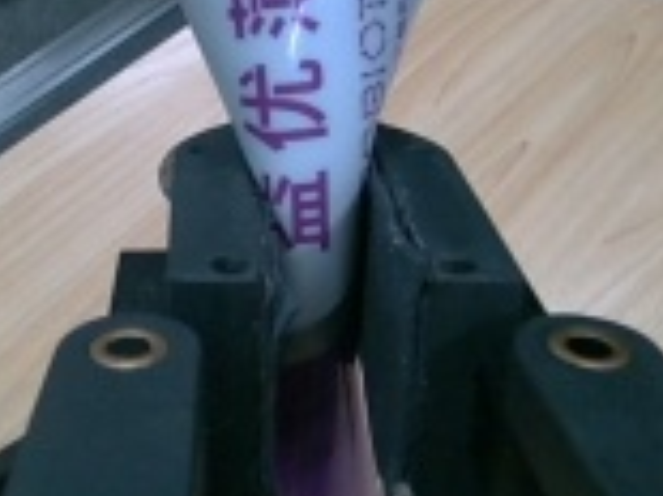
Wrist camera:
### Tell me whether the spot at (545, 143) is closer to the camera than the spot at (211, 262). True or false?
false

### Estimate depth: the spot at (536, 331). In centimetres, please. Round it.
8 cm or so.

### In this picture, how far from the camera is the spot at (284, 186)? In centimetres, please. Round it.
Around 9 cm.

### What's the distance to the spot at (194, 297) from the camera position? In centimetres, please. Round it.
The camera is 8 cm from the spot at (194, 297).

